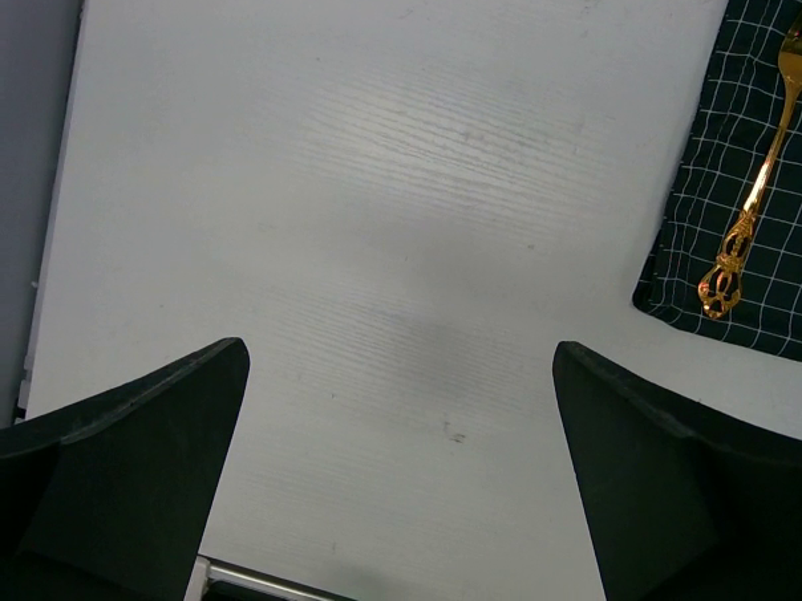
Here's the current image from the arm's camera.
Estimate the left/right move needed to align the gripper with the fork @ (770, 150). (Unit: cm) -> Should be 20.3 centimetres to the right.
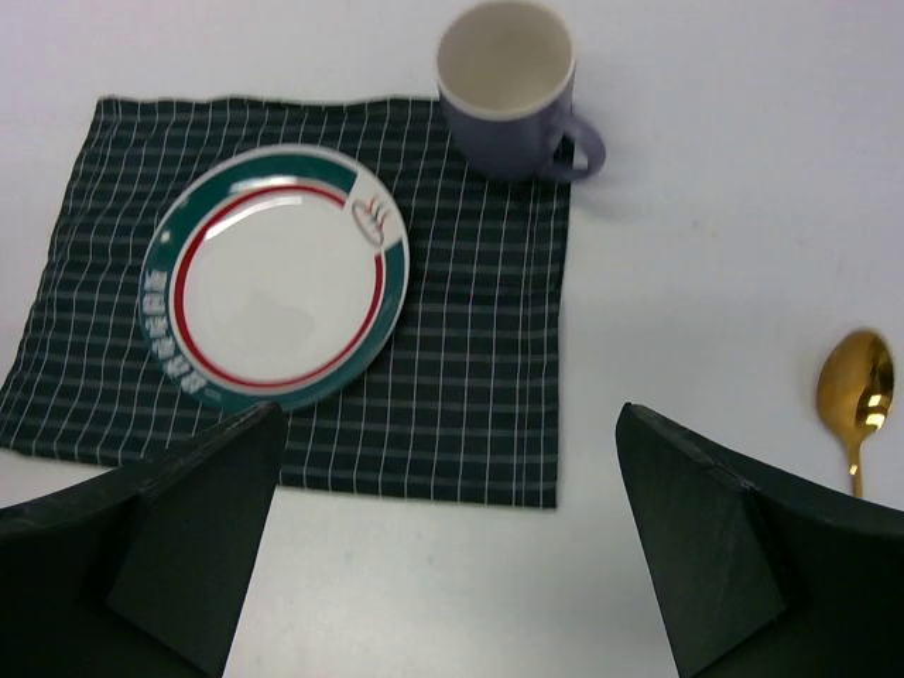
Estimate the left/right move needed to align the gripper with the purple mug. (Unit: cm) -> Should be 3.5 centimetres to the right.
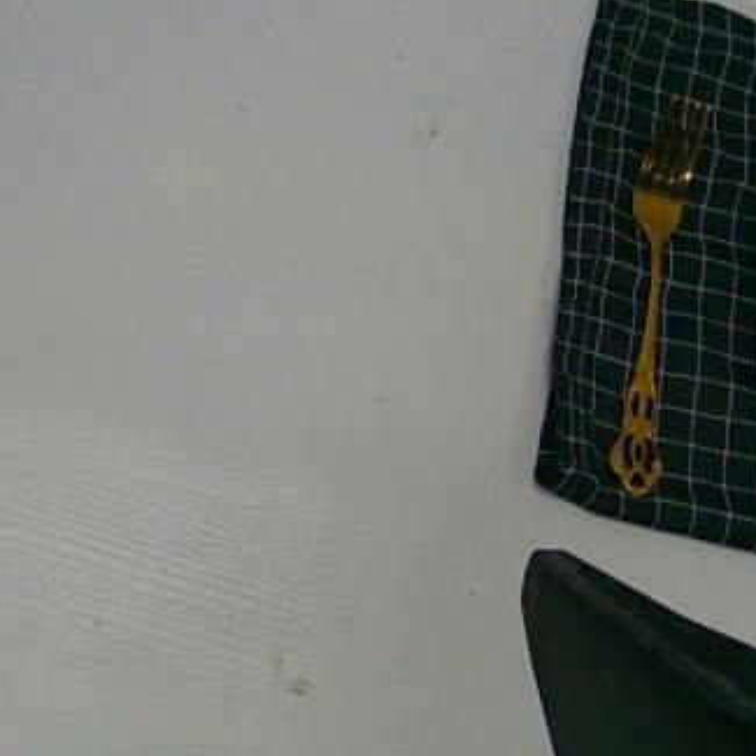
Estimate the left/right move needed to align the gripper with the fork. (Unit: cm) -> Should be 17.8 centimetres to the right.
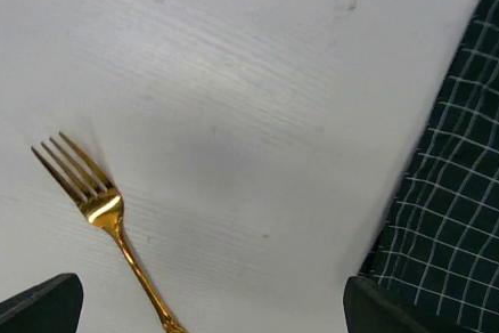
Estimate the left/right move needed to align the gripper with the gold fork. (Unit: cm) -> Should be 5.9 centimetres to the left.
